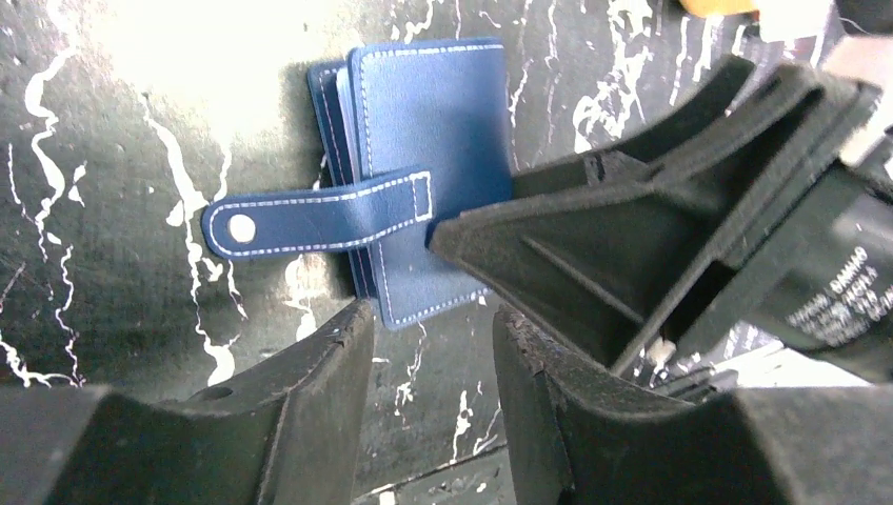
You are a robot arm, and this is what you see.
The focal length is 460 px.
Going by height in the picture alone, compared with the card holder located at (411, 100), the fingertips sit lower.
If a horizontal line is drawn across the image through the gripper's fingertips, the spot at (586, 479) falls below it.
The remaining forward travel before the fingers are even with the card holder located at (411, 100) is 5.8 centimeters.
